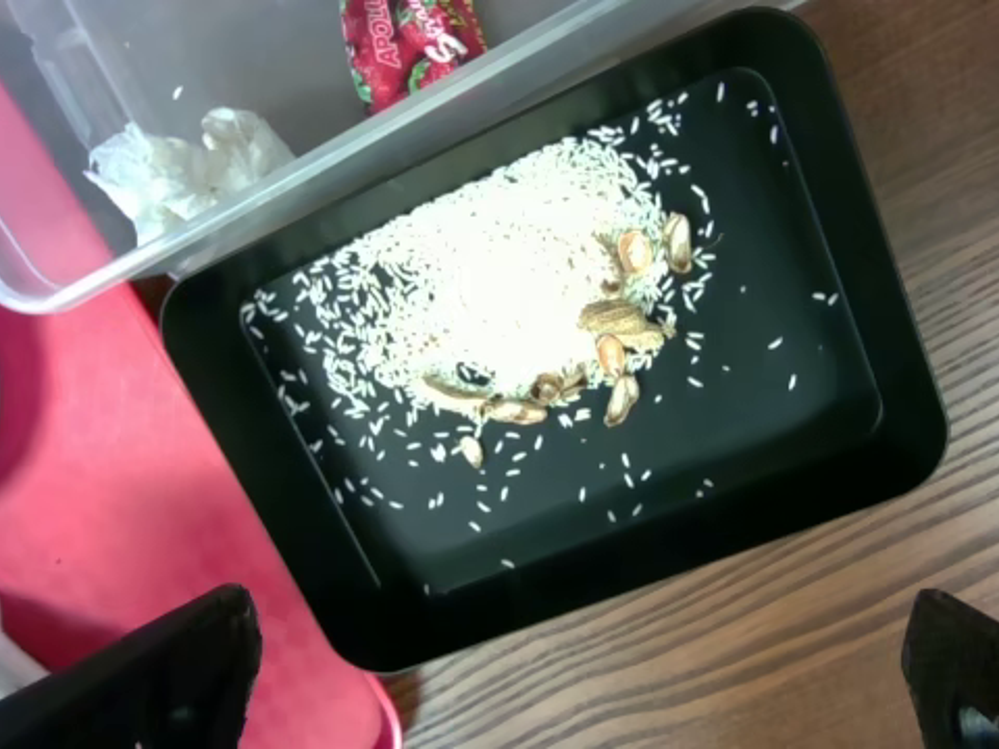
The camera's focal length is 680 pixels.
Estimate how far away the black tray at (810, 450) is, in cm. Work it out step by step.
Physical size ≈ 27.2 cm
Edges: (254, 503), (878, 226)
Size in the image = √((878 − 254)² + (503 − 226)²) = 683 px
Depth = focal length × physical size / size in the image = 680 × 27.2 / 683 = 27.1 cm
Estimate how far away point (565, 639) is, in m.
0.327
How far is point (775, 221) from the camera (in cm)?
27.5
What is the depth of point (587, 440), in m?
0.300
